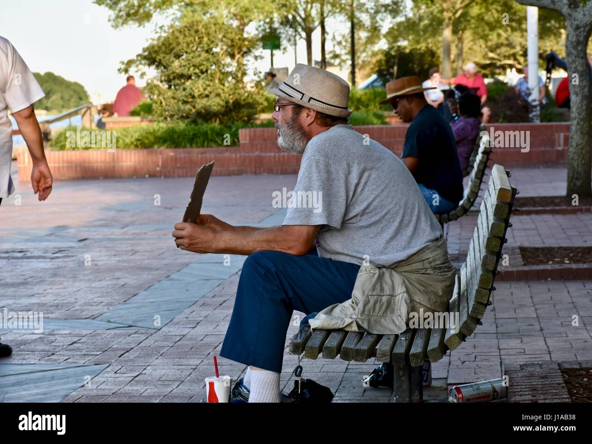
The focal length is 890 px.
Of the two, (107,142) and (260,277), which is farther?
(107,142)

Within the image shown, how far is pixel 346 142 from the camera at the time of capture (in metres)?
3.72

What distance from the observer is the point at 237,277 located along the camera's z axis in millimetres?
7598

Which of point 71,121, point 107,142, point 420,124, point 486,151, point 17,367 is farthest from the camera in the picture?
point 71,121

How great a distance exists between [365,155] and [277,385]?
1017 millimetres

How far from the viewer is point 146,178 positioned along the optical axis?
18.3m

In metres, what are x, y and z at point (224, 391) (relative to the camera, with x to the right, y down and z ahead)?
(-0.31, 0.72, 3.83)

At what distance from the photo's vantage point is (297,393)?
391 cm

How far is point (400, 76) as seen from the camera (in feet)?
84.7

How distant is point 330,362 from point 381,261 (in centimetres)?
139

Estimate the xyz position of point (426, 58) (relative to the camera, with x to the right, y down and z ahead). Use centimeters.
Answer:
(399, -501, 2745)

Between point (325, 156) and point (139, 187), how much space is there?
1284 cm

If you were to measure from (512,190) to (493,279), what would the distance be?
372 millimetres

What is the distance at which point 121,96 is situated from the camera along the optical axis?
24006mm

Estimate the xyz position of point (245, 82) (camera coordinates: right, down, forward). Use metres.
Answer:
(-1.16, -3.21, 20.55)

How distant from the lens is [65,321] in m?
6.11

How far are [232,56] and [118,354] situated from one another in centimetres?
1614

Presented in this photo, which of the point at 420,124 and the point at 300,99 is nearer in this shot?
the point at 300,99

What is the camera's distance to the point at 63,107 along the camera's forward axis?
49.0 m

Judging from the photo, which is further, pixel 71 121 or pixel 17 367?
pixel 71 121

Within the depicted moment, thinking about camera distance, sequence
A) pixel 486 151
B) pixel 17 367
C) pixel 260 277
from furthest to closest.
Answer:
pixel 486 151, pixel 17 367, pixel 260 277

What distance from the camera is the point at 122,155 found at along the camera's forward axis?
60.7ft

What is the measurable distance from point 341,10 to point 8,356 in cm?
2890
